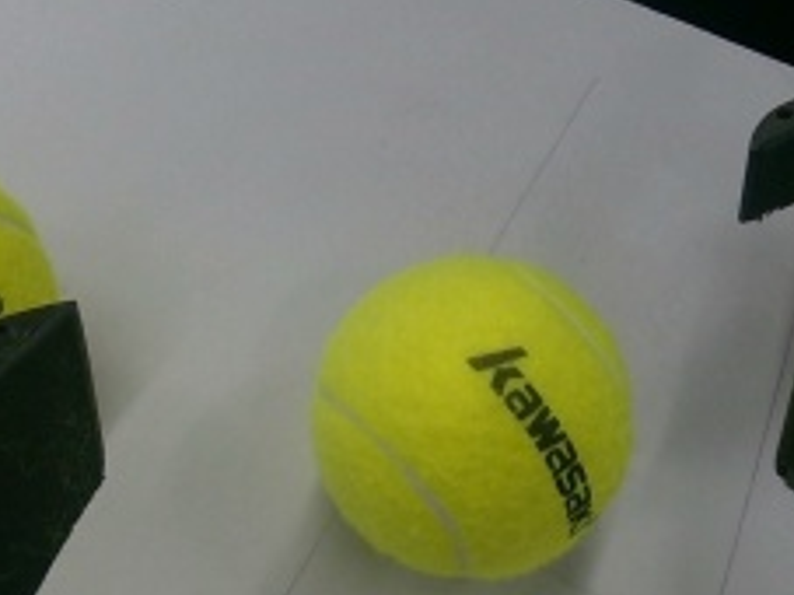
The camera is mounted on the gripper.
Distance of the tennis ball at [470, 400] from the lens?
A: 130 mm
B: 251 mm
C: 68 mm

A

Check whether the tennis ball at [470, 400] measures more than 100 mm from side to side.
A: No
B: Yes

A

